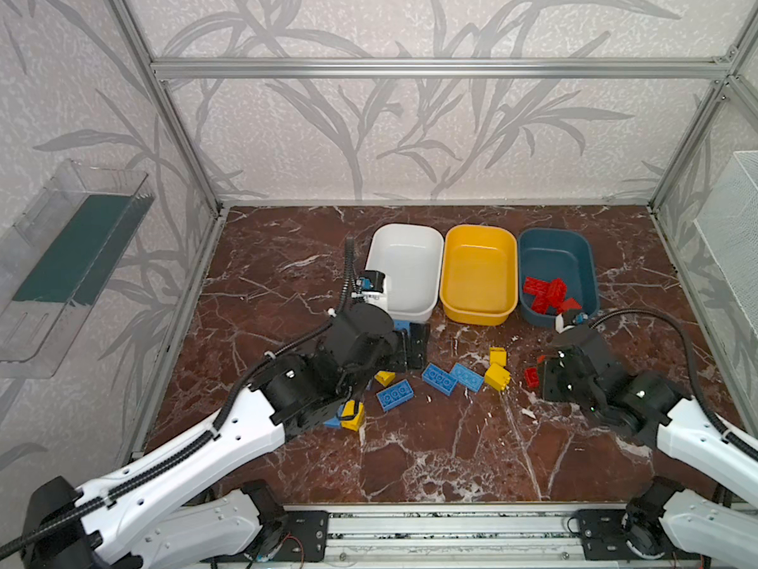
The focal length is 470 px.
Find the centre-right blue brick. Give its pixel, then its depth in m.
(460, 373), 0.930 m
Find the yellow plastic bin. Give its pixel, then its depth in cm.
(479, 265), 108.5 cm
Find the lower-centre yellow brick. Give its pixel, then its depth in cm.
(497, 375), 90.3 cm
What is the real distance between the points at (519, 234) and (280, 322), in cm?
56.8
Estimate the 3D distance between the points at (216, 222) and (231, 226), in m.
0.079
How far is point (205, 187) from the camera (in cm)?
118.9
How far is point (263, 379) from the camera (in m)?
0.519
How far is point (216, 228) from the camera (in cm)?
121.4
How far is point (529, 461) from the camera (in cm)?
82.8
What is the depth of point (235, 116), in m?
1.068
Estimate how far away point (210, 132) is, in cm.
109.9
